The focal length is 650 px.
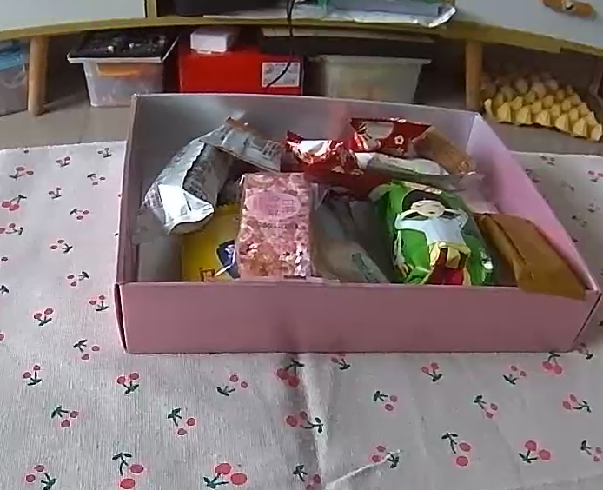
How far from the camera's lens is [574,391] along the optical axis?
12.59 inches

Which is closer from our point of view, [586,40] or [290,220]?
[290,220]

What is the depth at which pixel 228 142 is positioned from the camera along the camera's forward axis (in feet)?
1.22

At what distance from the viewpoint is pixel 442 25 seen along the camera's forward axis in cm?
112.4

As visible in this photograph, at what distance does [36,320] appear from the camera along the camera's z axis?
31.0 centimetres

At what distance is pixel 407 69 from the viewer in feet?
4.04

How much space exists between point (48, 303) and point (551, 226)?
0.29m

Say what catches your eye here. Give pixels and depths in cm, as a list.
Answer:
- cherry-print cloth (20, 389): 27.3 cm

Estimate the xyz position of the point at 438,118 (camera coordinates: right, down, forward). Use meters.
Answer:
(0.101, -0.094, 0.461)

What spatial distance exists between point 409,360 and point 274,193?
0.351 ft

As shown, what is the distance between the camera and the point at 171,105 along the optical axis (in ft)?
1.38

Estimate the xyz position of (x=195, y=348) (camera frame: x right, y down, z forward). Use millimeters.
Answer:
(-50, 49, 300)

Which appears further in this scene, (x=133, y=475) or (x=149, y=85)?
(x=149, y=85)

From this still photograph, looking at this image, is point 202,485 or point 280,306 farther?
point 280,306

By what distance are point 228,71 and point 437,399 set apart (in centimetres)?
94.0

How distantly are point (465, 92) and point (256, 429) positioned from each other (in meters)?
1.20

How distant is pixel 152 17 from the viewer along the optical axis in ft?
3.48

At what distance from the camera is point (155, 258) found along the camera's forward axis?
352 millimetres
